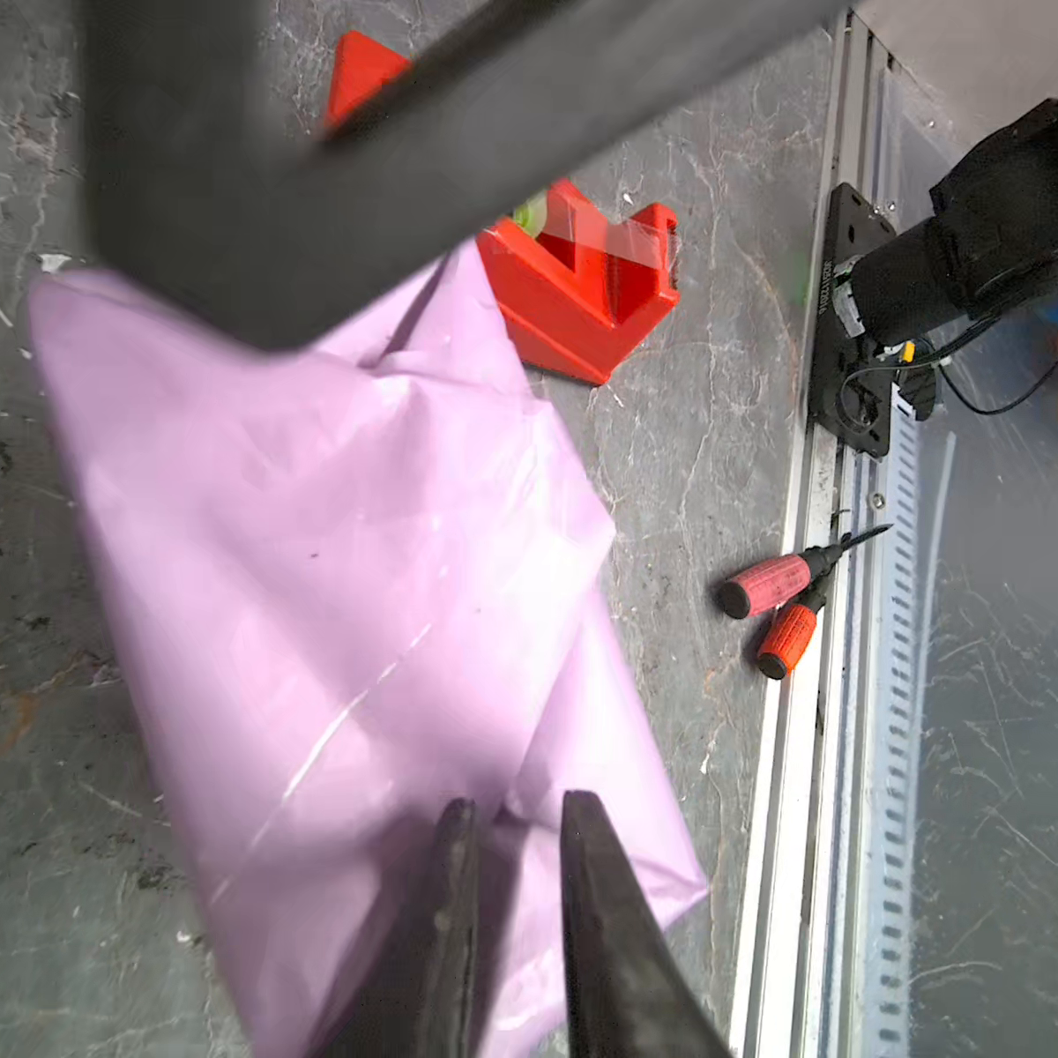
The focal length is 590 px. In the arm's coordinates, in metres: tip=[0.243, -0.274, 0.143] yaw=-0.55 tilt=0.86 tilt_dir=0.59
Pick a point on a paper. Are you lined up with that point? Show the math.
Paper: at (337, 568)
Where the gripper would land if lowered straight down: (510, 842)
Offset right in the picture ≈ -0.032 m
Offset up in the picture ≈ 0.039 m
Picture right, in the arm's axes = (cos(yaw), sin(yaw)) = (cos(-0.55), sin(-0.55)) = (0.853, -0.523)
Picture up, in the arm's axes = (-sin(yaw), cos(yaw)) = (0.523, 0.853)
Move = offset right × picture right + offset up × picture up = -0.032 × (0.853, -0.523) + 0.039 × (0.523, 0.853) = (-0.007, 0.050) m
New position = tip + move = (0.243, -0.274) + (-0.007, 0.050) = (0.236, -0.224) m
Length of the move = √((-0.007)² + 0.050²) = 0.050 m
Lined up (within 0.02 m)? 0.050 ≥ 0.02, so no
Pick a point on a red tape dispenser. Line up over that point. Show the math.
Red tape dispenser: at (579, 294)
Where the gripper would land if lowered straight down: (510, 842)
Offset right in the picture ≈ 0.069 m
Offset up in the picture ≈ 0.168 m
Picture right, in the arm's axes = (cos(yaw), sin(yaw)) = (cos(-0.55), sin(-0.55)) = (0.853, -0.523)
Picture up, in the arm's axes = (-sin(yaw), cos(yaw)) = (0.523, 0.853)
Move = offset right × picture right + offset up × picture up = 0.069 × (0.853, -0.523) + 0.168 × (0.523, 0.853) = (0.147, 0.107) m
New position = tip + move = (0.243, -0.274) + (0.147, 0.107) = (0.390, -0.167) m
Length of the move = √(0.147² + 0.107²) = 0.182 m
Lined up to begin with (within 0.02 m)? 0.182 ≥ 0.02, so no
